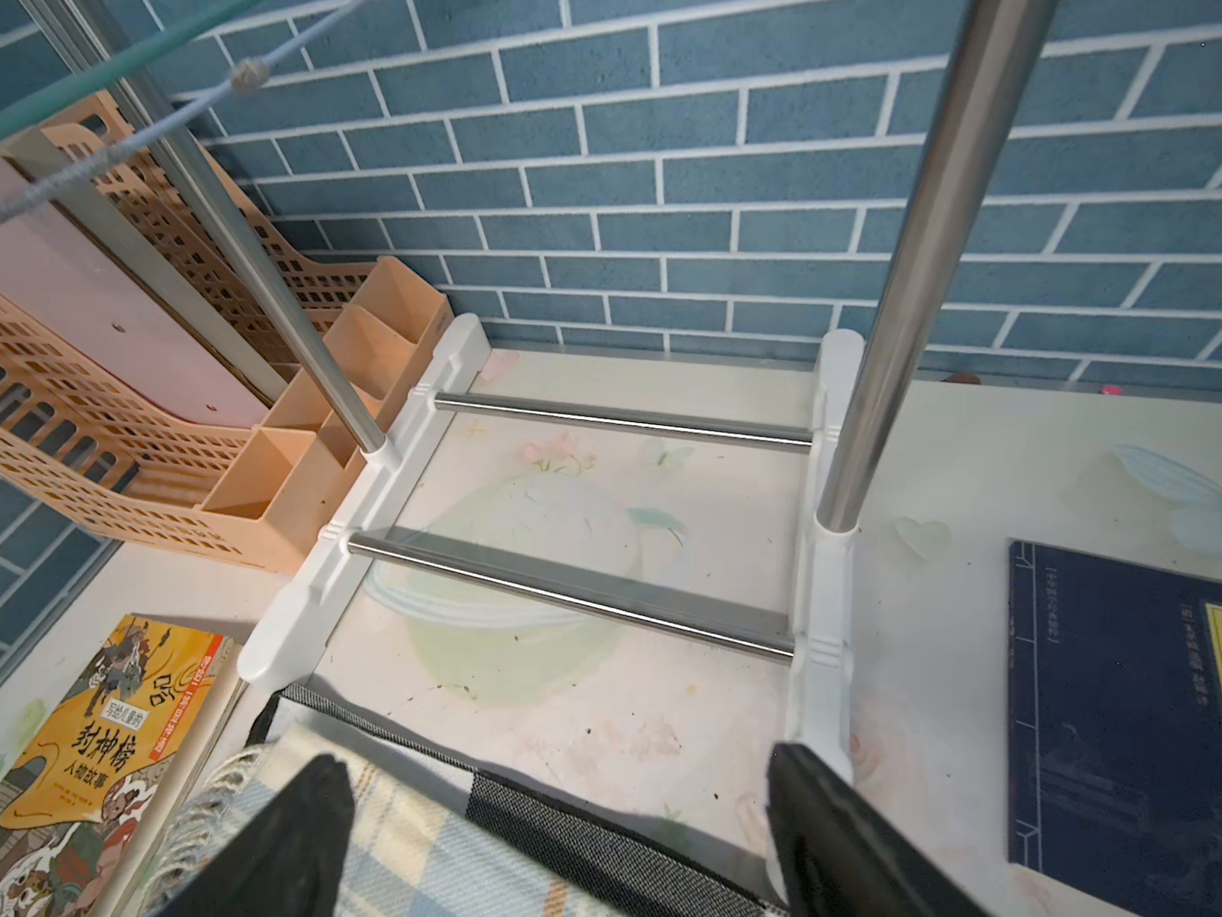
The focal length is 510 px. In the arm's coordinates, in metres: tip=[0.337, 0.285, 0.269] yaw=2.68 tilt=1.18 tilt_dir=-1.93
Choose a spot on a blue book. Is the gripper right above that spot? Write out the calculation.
Blue book: pixel (1136, 647)
Where the gripper would land: (650, 885)
Offset right in the image ≈ 0.292 m
Offset up in the image ≈ 0.104 m
Image right, in the arm's axes = (cos(yaw), sin(yaw)) = (cos(2.68), sin(2.68)) = (-0.895, 0.445)
Image up, in the arm's axes = (-sin(yaw), cos(yaw)) = (-0.445, -0.895)
Move = offset right * image right + offset up * image up = 0.292 * (-0.895, 0.445) + 0.104 * (-0.445, -0.895) = (-0.308, 0.037) m
Goal = tip + move = (0.337, 0.285) + (-0.308, 0.037) = (0.029, 0.322) m
Length of the move = sqrt((-0.308)^2 + 0.037^2) = 0.310 m
Lined up (within 0.02 m)? 0.310 >= 0.02, so no
